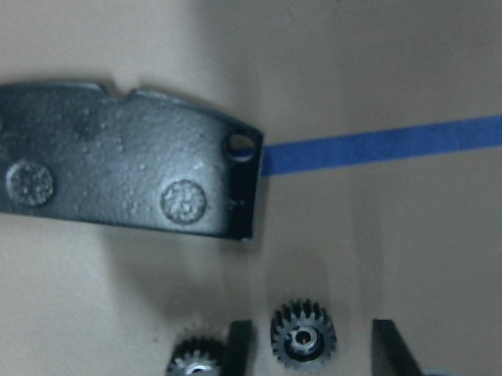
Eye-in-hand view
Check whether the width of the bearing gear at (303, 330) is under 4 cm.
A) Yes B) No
A)
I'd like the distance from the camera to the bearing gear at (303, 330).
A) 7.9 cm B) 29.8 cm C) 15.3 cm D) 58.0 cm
C)
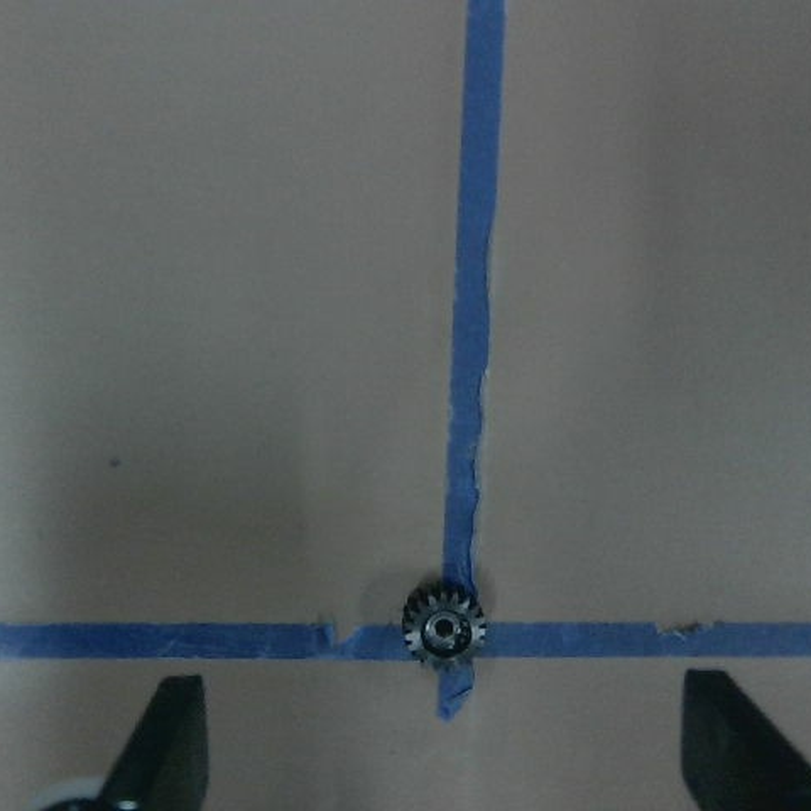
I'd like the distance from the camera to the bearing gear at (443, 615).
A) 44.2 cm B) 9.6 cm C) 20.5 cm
C)
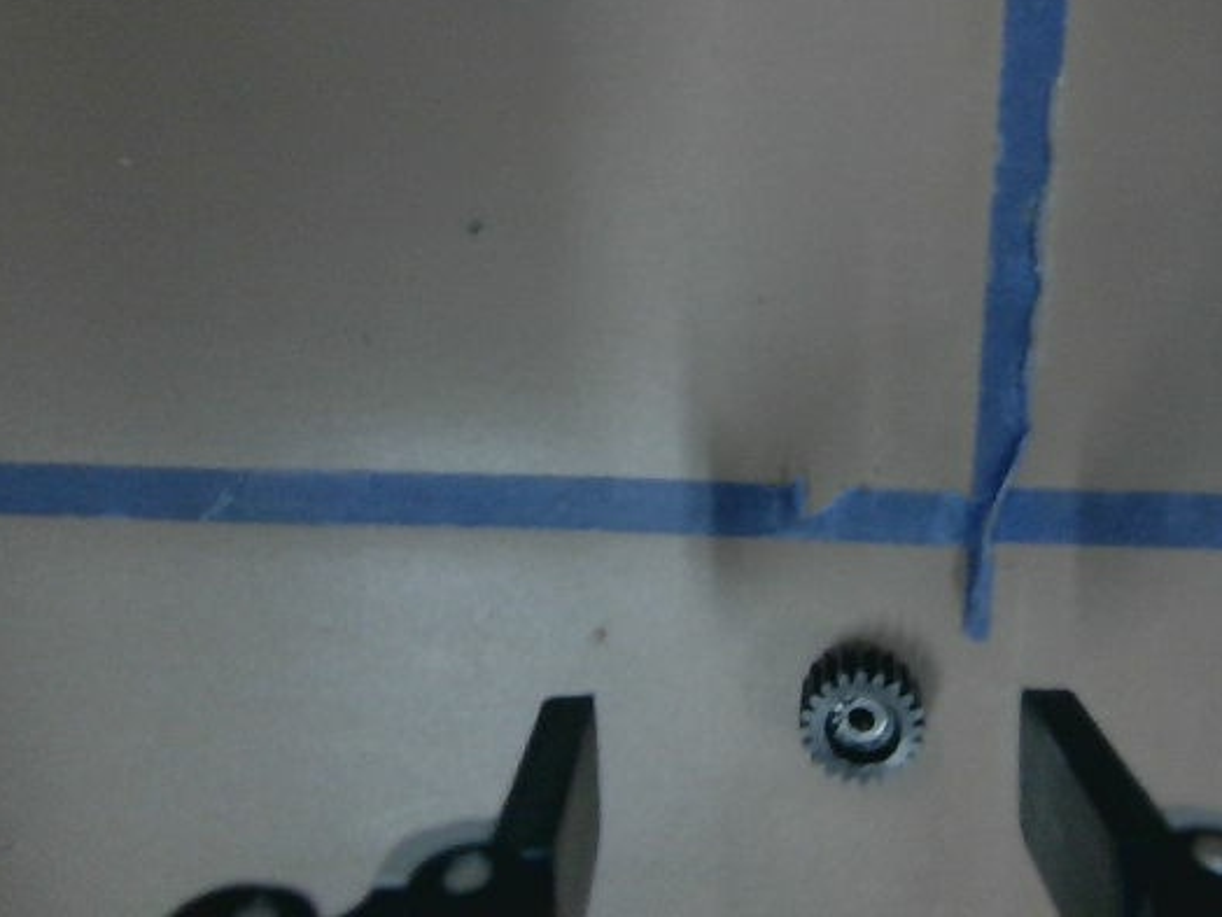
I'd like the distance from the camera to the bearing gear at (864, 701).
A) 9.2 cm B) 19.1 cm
B)
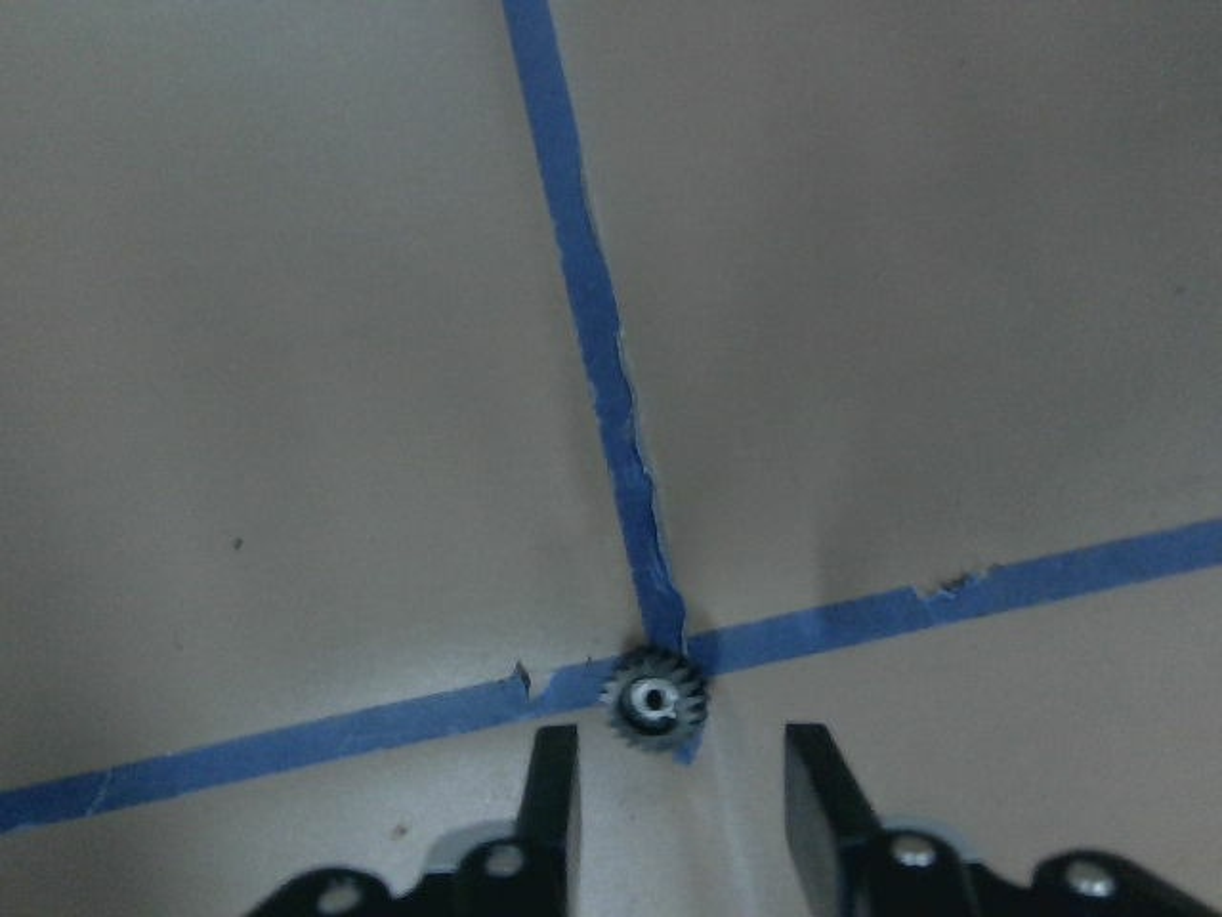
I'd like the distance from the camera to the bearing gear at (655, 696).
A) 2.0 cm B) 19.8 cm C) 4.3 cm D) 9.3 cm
B)
